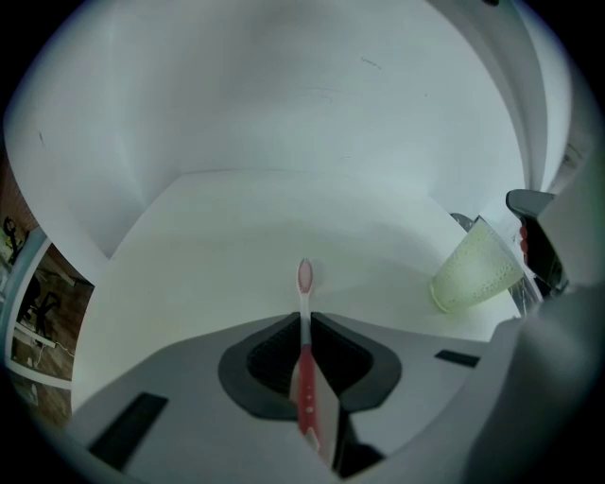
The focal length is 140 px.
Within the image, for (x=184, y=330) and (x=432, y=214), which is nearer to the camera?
(x=184, y=330)

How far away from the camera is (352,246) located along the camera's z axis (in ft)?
0.637

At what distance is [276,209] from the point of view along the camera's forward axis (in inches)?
8.77

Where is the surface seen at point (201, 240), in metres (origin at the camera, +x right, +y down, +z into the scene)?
(-0.133, -0.003, 0.165)

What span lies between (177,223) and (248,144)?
0.223 m

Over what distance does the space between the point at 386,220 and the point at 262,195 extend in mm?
235

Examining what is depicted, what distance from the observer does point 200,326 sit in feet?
0.347

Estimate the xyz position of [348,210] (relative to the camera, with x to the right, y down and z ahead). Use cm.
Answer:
(8.3, -6.0, 25.0)

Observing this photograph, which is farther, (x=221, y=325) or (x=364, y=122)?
(x=364, y=122)

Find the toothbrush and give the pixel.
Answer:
(305, 345)

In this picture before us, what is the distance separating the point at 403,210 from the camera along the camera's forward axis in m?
0.289

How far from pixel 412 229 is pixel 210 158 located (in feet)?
1.538

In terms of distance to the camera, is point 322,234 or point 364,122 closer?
point 322,234

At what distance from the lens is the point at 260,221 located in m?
0.201

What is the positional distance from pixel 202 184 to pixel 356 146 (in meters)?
0.366

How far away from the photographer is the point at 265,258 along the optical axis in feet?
0.537

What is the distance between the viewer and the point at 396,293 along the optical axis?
15.4cm

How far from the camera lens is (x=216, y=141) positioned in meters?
0.247
